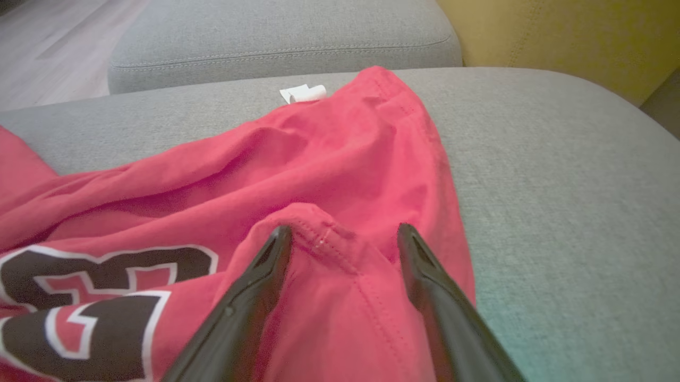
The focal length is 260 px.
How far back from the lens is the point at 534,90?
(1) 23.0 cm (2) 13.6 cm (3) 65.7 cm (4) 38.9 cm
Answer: 1
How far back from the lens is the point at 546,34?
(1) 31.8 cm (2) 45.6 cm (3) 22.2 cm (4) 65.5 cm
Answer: 1
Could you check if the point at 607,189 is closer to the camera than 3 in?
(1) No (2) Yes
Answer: 1
